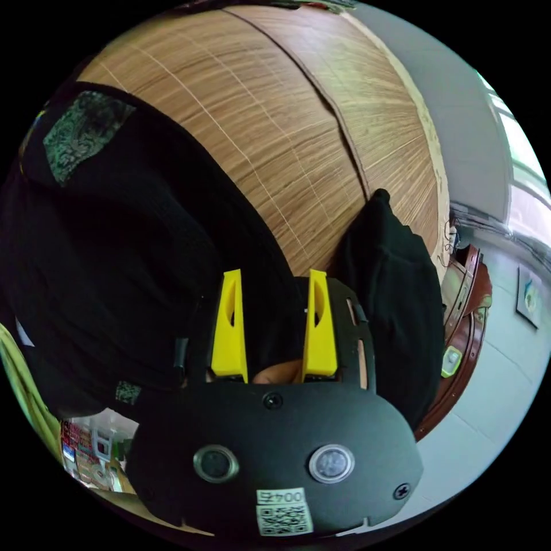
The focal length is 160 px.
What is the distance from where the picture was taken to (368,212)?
28.6 centimetres

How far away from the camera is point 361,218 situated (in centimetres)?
29.3
